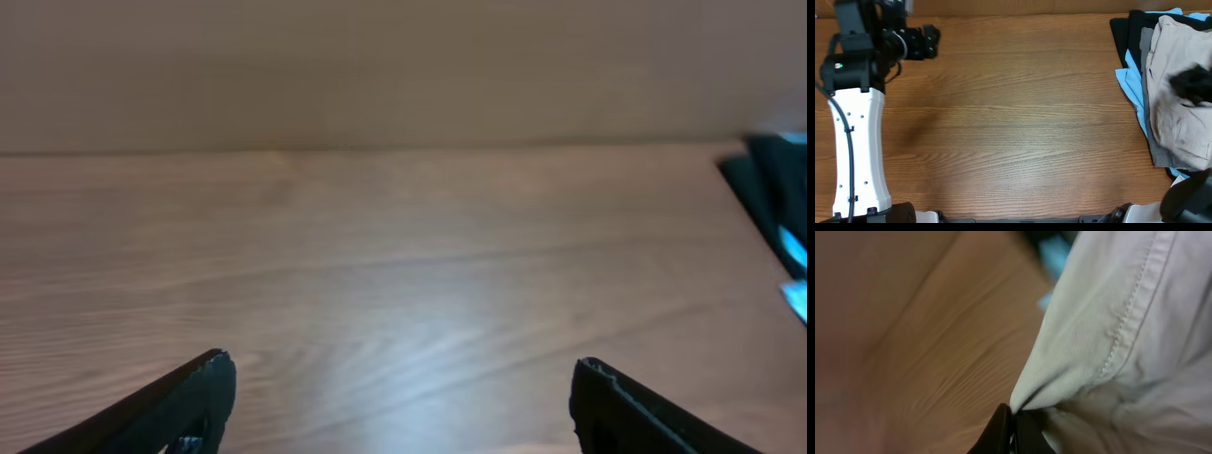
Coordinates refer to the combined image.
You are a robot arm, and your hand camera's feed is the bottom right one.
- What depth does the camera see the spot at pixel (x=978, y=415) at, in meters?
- ~0.400 m.
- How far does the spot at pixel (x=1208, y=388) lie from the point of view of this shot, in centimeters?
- ~15.5 cm.
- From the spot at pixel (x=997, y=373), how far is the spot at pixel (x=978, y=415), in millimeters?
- ~101 mm.
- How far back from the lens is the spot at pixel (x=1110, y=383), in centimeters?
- ~19.1 cm.
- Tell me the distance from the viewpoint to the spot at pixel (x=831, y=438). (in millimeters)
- ~923 mm.
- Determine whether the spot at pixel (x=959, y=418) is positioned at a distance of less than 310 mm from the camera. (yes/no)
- No.
